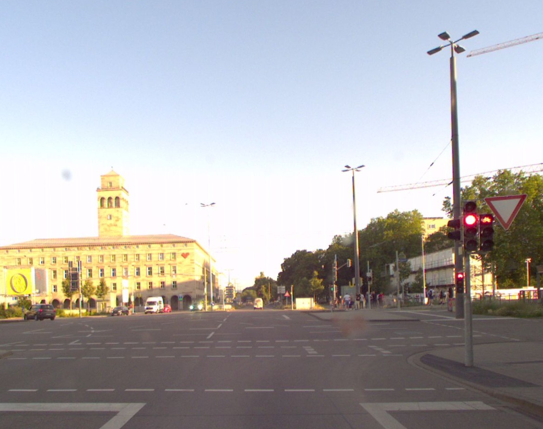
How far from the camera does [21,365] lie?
10.3 meters

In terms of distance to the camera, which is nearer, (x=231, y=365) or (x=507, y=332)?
(x=231, y=365)

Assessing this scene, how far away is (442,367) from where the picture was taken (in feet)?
31.3

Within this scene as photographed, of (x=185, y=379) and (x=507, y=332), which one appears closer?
(x=185, y=379)

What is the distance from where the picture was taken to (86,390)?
283 inches

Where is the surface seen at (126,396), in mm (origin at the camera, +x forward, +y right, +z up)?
(6751, -2370, -2897)

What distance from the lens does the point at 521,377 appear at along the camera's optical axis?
8250mm

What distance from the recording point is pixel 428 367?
382 inches

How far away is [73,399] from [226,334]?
1215 centimetres

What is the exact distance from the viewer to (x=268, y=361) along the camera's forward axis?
429 inches

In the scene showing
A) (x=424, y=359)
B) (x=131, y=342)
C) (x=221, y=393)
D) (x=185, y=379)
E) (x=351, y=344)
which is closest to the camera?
(x=221, y=393)

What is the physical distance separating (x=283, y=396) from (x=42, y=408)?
12.0 ft

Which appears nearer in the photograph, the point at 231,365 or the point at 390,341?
the point at 231,365

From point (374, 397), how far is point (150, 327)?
19.8m

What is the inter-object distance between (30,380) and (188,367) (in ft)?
10.9

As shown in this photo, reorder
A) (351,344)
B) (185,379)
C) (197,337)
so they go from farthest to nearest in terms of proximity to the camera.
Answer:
(197,337), (351,344), (185,379)

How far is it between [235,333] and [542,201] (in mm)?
76224

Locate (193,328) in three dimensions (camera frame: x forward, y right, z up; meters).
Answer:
(22.50, -4.11, -5.87)

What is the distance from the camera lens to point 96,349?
541 inches

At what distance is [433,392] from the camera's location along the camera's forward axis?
722 cm

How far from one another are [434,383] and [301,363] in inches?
132

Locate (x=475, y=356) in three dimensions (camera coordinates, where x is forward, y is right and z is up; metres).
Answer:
(11.23, 5.15, -3.58)

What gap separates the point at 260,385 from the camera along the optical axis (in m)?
7.75
